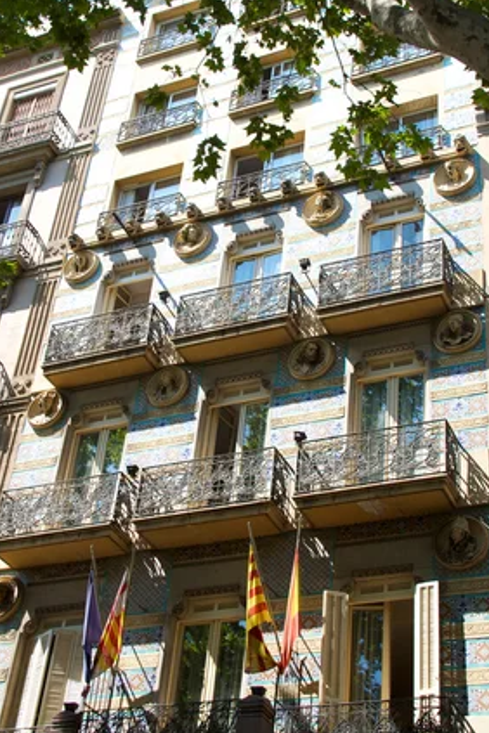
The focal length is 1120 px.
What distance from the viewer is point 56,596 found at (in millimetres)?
18669

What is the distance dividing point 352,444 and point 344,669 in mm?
3377

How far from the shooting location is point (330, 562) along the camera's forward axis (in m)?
16.6

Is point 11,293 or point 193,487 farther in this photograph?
point 11,293

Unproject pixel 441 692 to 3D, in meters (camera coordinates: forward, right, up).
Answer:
(14.44, 2.52, -4.17)

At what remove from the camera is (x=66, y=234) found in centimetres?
2410

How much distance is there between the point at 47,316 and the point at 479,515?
10587 mm

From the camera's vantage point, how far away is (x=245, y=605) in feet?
55.8

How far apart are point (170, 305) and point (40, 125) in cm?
787

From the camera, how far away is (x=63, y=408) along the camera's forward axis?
20.9 meters

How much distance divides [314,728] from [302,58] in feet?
32.5

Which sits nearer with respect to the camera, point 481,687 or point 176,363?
point 481,687

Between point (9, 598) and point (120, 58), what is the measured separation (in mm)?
14131

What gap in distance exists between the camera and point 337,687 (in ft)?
49.9

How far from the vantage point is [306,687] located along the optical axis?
1554 centimetres

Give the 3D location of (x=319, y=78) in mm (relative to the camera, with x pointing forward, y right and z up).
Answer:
(23023, 1574, 6013)

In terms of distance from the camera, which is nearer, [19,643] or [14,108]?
[19,643]

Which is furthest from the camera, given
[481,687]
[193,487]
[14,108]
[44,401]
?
[14,108]

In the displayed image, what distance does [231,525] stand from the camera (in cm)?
1729

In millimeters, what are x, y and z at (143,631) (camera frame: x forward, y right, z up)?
(17395, -1556, -4071)

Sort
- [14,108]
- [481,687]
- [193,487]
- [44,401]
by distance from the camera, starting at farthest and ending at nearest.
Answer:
[14,108]
[44,401]
[193,487]
[481,687]

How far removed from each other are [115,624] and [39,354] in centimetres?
748

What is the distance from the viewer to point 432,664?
14.6 meters
